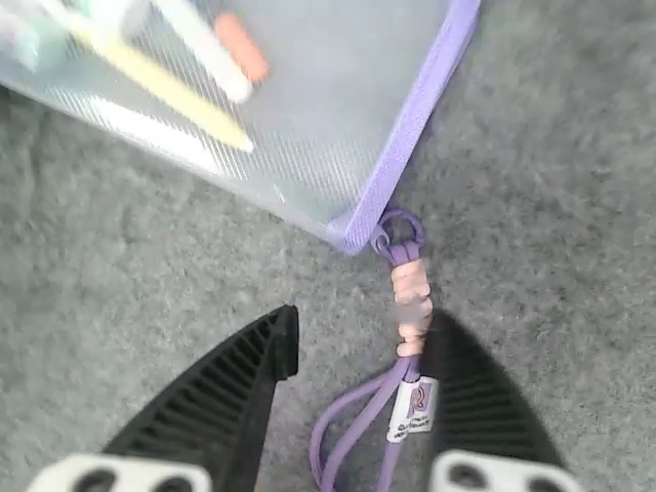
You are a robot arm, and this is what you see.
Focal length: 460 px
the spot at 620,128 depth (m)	0.199
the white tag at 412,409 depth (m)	0.214
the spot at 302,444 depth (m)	0.216
